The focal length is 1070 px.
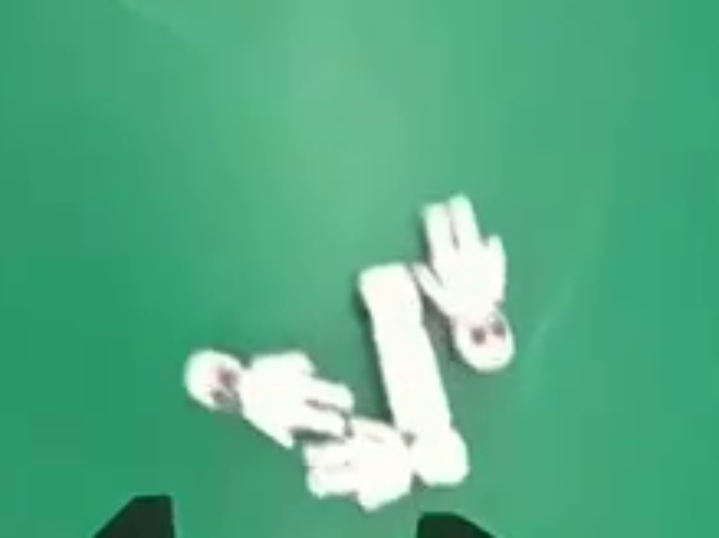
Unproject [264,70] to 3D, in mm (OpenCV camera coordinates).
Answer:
(-26, -51, 282)

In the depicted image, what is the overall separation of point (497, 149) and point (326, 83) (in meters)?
0.048

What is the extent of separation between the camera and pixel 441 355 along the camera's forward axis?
0.936 ft

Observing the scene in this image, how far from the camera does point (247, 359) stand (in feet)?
0.905

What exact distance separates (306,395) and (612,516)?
0.088 metres

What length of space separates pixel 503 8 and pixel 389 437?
117 mm

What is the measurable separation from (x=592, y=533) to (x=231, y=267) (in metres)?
0.120

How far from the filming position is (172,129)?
277 millimetres

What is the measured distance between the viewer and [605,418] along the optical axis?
0.960 feet

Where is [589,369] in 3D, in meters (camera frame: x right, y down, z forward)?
(0.060, 0.027, 0.293)

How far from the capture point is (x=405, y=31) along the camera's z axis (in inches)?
11.41

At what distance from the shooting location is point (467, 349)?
28.6 centimetres

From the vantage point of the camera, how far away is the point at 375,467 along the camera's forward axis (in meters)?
0.280

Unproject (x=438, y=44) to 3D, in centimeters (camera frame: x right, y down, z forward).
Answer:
(1.9, -5.8, 29.1)

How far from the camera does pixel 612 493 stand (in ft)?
0.956

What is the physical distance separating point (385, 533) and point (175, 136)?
11.8 centimetres

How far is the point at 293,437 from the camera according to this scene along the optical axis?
276mm
